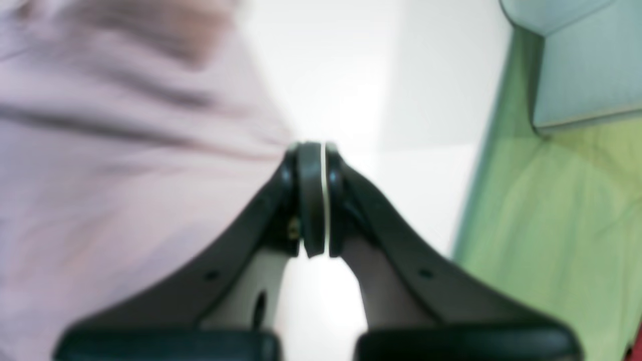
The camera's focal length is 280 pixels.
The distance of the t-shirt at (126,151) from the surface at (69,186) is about 0.042 m.
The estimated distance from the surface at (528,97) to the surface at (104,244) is 0.410 m.
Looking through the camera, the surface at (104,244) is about 0.190 m away.
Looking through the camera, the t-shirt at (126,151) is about 0.194 m away.
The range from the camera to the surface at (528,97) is 0.293 m.
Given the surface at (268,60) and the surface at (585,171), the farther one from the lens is the surface at (585,171).
